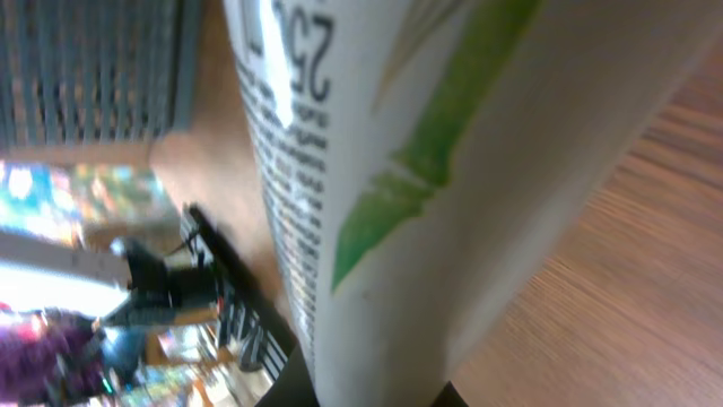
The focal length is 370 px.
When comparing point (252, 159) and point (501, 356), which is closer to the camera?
point (501, 356)

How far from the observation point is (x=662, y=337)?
0.18 metres

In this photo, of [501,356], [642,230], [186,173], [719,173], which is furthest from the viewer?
[186,173]

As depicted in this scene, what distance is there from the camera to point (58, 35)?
484 millimetres

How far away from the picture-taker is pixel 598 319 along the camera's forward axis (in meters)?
0.20

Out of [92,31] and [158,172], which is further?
[158,172]

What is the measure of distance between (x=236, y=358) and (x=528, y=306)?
1.451 ft

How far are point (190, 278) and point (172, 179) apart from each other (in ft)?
1.19

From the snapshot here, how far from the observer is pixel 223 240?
0.60 meters

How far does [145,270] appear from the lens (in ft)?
1.51

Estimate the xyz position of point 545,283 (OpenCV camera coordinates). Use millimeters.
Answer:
(114, 49, 222)

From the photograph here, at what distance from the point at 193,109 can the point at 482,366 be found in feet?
2.09

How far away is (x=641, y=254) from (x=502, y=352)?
106 millimetres

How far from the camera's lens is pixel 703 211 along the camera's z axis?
0.17 metres

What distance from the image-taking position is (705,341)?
0.557 ft

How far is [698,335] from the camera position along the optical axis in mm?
171

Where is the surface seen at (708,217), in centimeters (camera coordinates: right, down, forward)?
(16.1, 0.7, 16.7)

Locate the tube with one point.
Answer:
(452, 170)
